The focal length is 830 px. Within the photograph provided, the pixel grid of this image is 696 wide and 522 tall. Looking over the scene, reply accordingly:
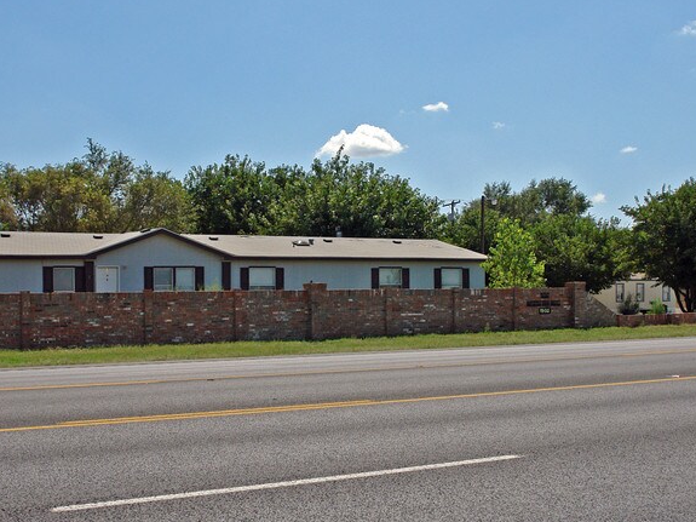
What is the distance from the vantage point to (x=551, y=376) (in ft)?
50.5

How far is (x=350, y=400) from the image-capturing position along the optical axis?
12241 mm

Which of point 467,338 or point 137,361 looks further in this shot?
point 467,338

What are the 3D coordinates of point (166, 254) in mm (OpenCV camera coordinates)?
(-7874, -266, 36664)

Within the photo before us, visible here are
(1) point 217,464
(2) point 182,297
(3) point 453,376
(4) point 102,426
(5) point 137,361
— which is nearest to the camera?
(1) point 217,464

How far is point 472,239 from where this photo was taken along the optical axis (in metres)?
70.5

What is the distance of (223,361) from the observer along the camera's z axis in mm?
21740

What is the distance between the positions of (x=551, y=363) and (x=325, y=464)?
11.5 m

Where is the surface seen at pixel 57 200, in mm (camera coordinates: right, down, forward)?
(-21169, -4428, 61833)

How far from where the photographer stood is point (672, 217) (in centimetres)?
4894

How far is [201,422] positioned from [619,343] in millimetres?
19821

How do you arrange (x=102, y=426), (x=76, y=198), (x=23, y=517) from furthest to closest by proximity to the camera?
(x=76, y=198)
(x=102, y=426)
(x=23, y=517)

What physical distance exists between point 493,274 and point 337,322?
15524 mm

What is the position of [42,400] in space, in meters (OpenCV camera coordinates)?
(-4.65, 2.13, 13.00)

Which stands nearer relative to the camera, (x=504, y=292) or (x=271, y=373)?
(x=271, y=373)

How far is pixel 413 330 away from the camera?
1216 inches

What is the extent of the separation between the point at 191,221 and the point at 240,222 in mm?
3735

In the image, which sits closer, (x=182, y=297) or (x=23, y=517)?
(x=23, y=517)

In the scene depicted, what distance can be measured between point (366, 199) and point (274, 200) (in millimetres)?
12681

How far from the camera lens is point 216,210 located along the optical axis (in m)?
67.3

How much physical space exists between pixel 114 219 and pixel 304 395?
5342 cm

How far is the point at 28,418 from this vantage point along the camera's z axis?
11.0 m

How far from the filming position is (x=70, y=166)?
7021 cm
